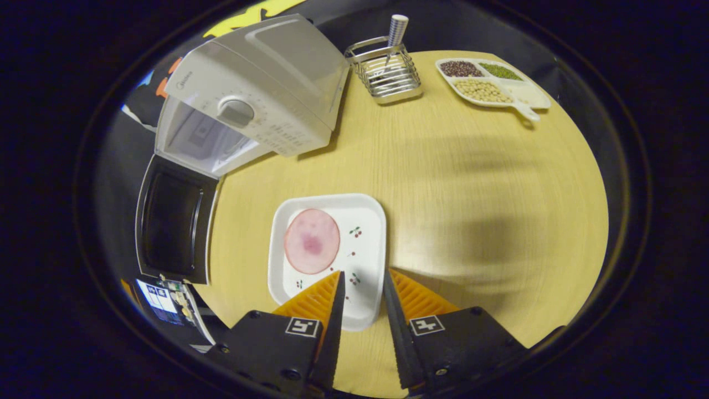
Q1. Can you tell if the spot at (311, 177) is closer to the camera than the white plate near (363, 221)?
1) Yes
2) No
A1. 2)

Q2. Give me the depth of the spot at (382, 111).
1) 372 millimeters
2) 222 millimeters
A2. 2)

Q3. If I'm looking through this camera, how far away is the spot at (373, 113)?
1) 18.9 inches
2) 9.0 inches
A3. 2)

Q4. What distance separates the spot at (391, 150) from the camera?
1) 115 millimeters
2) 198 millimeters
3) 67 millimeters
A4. 2)

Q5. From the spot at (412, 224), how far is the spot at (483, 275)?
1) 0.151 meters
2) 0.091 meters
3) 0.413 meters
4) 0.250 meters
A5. 2)

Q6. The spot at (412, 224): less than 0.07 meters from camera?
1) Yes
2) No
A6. 2)

